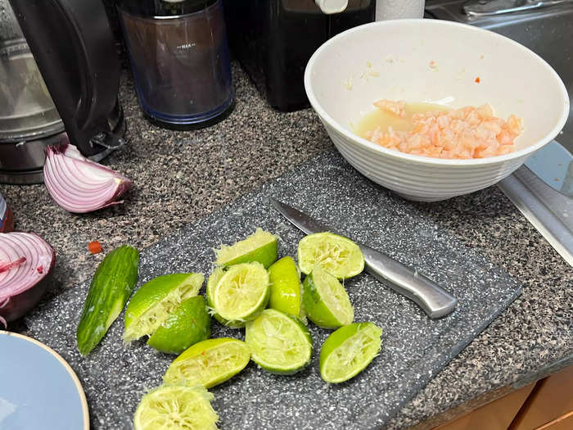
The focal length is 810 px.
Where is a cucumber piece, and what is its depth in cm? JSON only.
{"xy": [107, 296], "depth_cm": 67.8}
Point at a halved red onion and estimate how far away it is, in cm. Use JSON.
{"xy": [81, 180], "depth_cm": 75.4}
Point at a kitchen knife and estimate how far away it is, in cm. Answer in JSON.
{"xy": [384, 268], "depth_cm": 69.1}
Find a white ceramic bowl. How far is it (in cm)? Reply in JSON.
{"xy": [439, 83], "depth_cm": 84.3}
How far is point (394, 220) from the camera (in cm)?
74.5
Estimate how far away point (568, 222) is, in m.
0.746
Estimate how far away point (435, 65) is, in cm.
83.6
